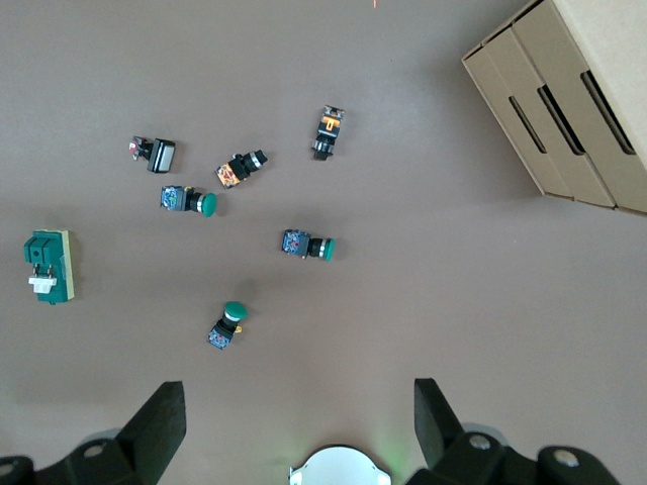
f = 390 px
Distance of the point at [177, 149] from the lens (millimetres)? 610 mm.
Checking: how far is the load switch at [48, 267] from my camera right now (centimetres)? 62.2 cm.
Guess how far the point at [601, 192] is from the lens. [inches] 17.3 in.
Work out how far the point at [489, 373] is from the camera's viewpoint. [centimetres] 67.6 cm.
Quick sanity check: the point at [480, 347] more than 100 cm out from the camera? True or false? False.
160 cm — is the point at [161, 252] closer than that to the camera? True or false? True.
